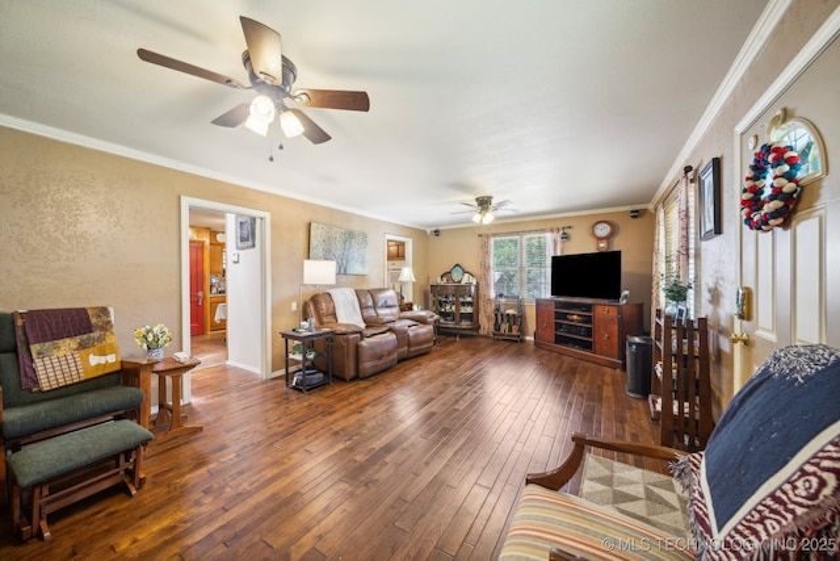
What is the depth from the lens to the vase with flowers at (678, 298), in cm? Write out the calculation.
Opposite edges: (677, 277), (677, 318)
True span across the view ≈ 38.1 cm
Span in pixels = 318 - 277 = 41 px
Focal length ≈ 290 px
Depth = focal length · true span / span in pixels = 290 · 38.1 / 41 = 269.5 cm
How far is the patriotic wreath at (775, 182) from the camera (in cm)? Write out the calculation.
Opposite edges: (780, 144), (762, 232)
True span across the view ≈ 40.0 cm
Span in pixels = √((780 - 762)² + (232 - 144)²) = 90 px
Depth = focal length · true span / span in pixels = 290 · 40.0 / 90 = 128.9 cm
